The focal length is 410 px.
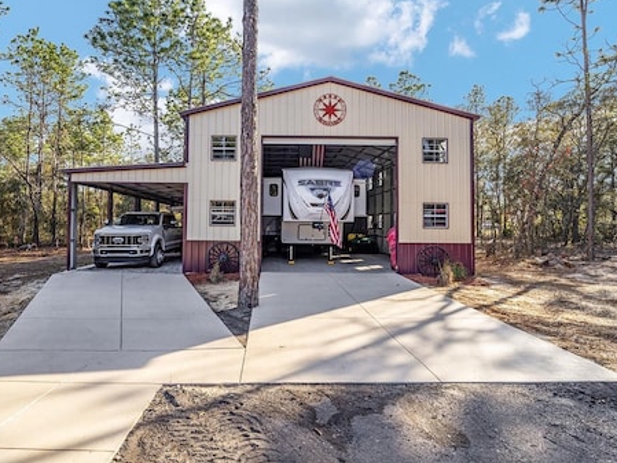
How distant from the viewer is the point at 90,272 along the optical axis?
424 inches

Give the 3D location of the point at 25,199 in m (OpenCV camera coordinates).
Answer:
(-17.93, -2.01, 24.53)

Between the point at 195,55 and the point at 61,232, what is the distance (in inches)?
586

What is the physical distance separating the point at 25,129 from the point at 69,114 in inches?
109

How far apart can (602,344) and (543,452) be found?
153 inches

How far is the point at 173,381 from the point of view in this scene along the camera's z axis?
4.30 m

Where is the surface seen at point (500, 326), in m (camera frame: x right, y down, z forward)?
(3.08, 1.54, 6.94)

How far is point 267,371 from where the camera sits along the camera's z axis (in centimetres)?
468

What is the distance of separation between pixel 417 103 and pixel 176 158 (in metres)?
21.1

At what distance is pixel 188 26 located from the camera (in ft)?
77.9

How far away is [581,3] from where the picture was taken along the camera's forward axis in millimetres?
19275

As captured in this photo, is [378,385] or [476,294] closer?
[378,385]

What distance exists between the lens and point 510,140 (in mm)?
25481

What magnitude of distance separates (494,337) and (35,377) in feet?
19.9

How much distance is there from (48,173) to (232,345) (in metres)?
26.9

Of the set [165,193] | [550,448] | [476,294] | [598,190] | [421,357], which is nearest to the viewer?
[550,448]

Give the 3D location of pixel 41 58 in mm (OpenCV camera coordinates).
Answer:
(-15102, -9793, 22216)

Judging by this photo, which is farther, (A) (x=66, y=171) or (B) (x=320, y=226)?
(B) (x=320, y=226)

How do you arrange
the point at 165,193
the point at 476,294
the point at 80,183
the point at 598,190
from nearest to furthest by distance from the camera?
the point at 476,294, the point at 80,183, the point at 165,193, the point at 598,190

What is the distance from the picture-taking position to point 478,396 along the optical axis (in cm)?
423

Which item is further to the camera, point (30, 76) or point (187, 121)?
point (30, 76)

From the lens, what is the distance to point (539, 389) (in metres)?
4.48

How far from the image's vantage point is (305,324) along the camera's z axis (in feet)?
22.0
